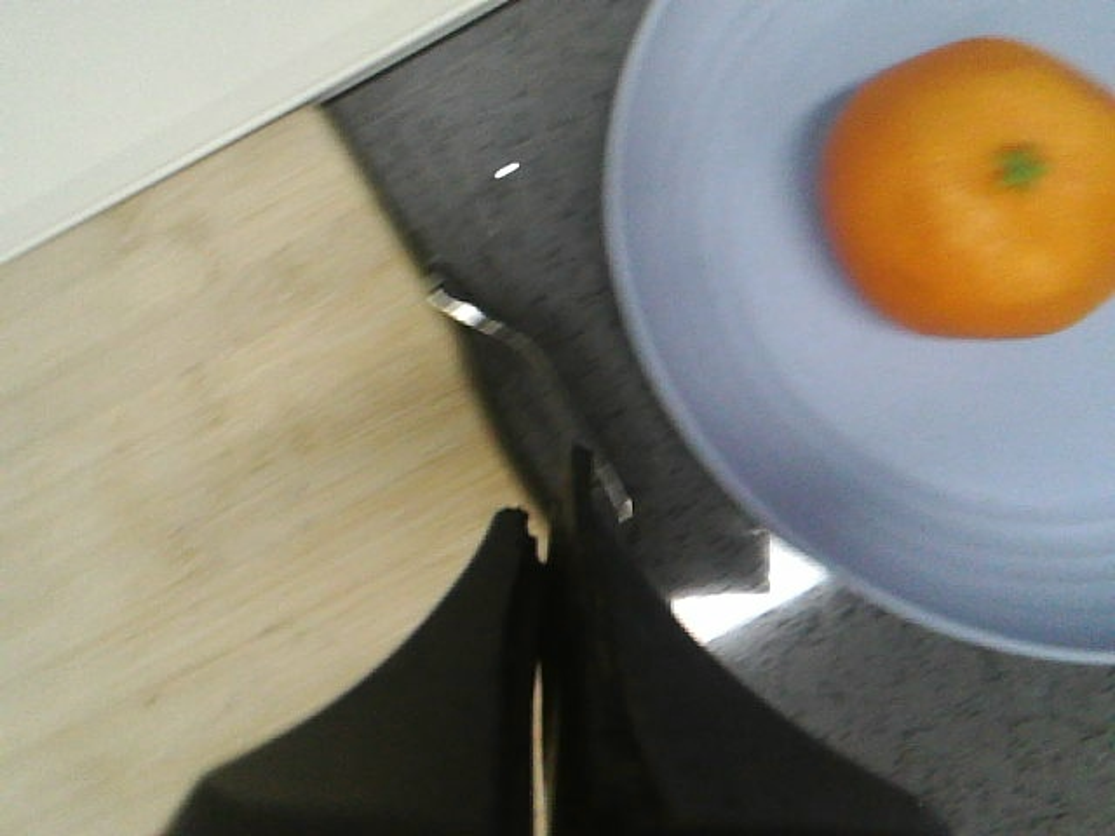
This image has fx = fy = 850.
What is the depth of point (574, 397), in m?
0.246
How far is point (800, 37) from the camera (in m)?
0.248
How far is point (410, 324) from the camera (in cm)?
23.6
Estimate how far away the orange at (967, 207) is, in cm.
19.2
